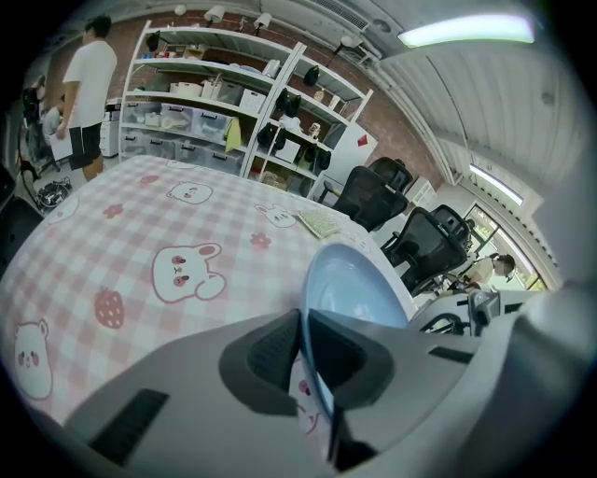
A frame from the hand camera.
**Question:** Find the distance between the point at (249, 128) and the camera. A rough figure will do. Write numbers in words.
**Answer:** One hundred fifty-one centimetres.

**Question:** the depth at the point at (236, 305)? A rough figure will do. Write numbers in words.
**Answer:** Thirteen centimetres.

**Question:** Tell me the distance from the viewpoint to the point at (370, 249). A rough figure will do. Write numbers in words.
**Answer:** Forty-two centimetres.

